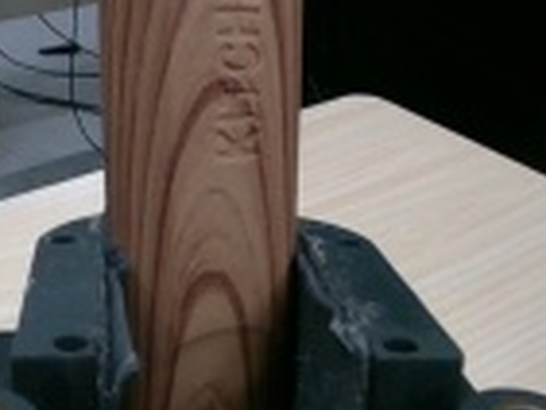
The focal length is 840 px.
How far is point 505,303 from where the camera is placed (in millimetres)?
535

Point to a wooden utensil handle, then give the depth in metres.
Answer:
(199, 90), 0.093 metres

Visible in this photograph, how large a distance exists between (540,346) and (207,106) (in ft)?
1.481

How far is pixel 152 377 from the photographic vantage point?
0.330 feet

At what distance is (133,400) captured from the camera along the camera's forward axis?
103mm

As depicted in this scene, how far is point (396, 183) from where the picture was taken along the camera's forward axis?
25.16 inches

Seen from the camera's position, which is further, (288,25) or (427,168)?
(427,168)

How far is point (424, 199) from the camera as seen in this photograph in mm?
626

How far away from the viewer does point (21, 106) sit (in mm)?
2120

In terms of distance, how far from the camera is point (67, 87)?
2195 millimetres

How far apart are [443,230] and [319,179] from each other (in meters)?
0.095

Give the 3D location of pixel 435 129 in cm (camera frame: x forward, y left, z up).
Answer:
(71.7, -12.8, 6.1)

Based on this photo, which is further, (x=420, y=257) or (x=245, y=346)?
(x=420, y=257)

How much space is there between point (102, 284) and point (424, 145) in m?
0.620

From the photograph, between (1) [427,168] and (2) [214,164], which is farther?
(1) [427,168]

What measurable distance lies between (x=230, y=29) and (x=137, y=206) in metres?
0.023

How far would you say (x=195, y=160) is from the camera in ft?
0.311

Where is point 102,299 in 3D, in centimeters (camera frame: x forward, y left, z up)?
(8.7, 1.8, -1.0)
